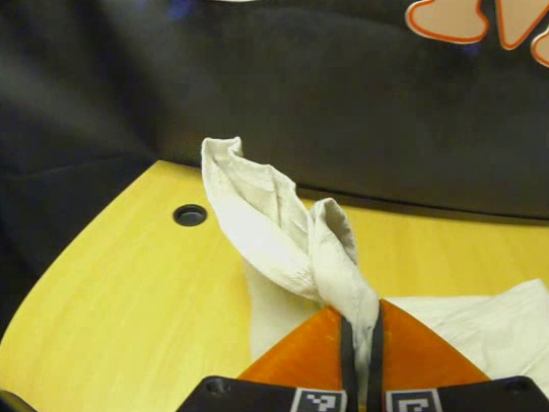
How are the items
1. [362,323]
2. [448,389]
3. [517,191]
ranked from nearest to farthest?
[448,389], [362,323], [517,191]

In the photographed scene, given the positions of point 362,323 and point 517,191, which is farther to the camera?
point 517,191

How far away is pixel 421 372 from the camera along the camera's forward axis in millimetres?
81

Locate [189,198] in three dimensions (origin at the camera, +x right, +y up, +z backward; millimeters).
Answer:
(-146, 11, -540)

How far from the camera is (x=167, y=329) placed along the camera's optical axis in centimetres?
33.5

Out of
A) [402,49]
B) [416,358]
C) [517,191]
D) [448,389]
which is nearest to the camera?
[448,389]

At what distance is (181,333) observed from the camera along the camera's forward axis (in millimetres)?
333

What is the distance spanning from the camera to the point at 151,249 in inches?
17.30

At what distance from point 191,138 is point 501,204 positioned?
1.826 ft

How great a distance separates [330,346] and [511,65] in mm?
443

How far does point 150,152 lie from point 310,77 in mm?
344

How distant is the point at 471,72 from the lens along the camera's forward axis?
328 millimetres

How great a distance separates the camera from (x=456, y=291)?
0.384 meters

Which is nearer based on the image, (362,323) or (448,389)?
(448,389)

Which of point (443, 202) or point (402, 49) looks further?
point (443, 202)

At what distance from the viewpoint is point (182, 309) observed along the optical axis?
361 mm

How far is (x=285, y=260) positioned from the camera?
6.51 inches

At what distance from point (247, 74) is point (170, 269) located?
0.307 metres

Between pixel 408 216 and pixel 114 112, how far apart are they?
1.818 ft

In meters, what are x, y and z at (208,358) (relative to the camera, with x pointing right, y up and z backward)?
(-0.081, -0.183, -0.309)

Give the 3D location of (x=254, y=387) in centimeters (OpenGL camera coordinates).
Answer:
(-1.0, -5.7, -7.8)

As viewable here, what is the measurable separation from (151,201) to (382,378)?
50.7cm

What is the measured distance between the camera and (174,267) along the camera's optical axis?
1.366 feet
